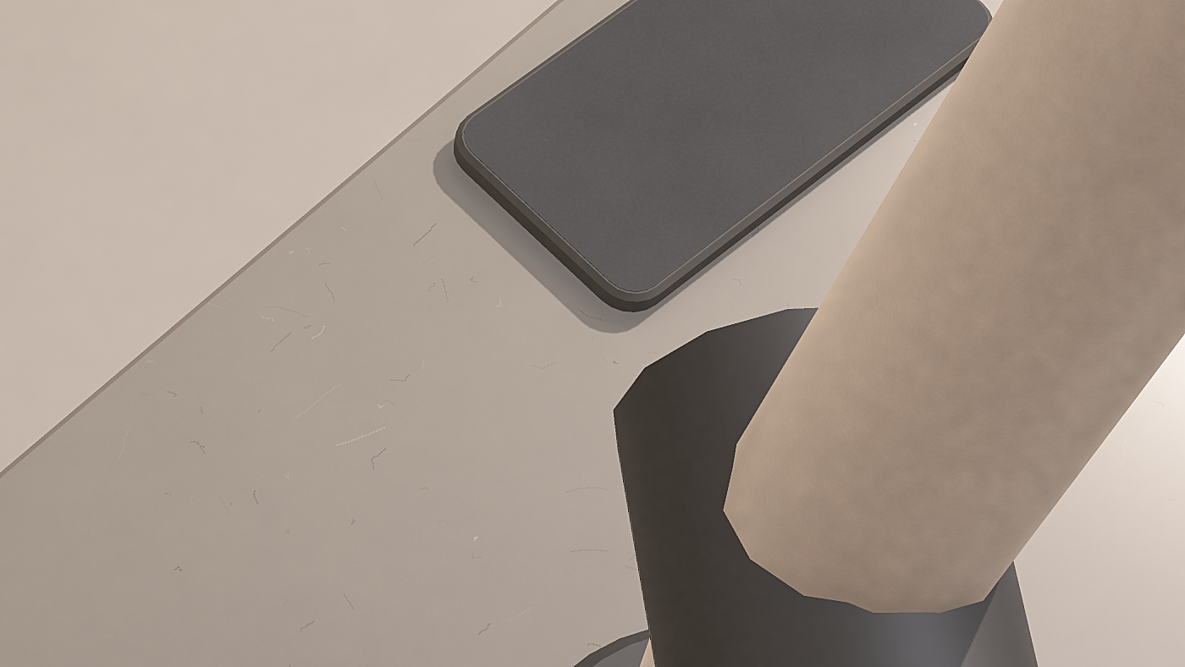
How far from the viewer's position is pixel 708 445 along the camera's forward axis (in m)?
0.733

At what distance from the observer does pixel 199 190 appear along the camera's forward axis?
190.1 cm

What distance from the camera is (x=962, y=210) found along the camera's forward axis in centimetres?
62.3

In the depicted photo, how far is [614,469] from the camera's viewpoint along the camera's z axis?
0.928 meters

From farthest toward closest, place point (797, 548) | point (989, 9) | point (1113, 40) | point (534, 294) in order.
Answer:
point (989, 9) → point (534, 294) → point (797, 548) → point (1113, 40)

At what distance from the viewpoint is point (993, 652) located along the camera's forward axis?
2.336 ft

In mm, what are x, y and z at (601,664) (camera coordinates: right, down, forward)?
(2, 76, 859)

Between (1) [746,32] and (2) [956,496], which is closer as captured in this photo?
(2) [956,496]

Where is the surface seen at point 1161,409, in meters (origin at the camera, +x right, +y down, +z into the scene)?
(0.147, 0.020, 0.963)

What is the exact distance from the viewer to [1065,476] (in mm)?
676

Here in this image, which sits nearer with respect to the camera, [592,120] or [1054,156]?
[1054,156]

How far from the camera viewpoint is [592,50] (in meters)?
0.986

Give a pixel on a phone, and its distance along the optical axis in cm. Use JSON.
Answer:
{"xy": [700, 124], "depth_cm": 97.8}

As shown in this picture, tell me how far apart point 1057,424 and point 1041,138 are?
71mm

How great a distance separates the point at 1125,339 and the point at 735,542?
0.117 m

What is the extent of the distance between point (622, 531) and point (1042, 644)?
0.107m

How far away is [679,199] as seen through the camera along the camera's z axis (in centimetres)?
96.5

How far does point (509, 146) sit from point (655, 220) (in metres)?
0.043
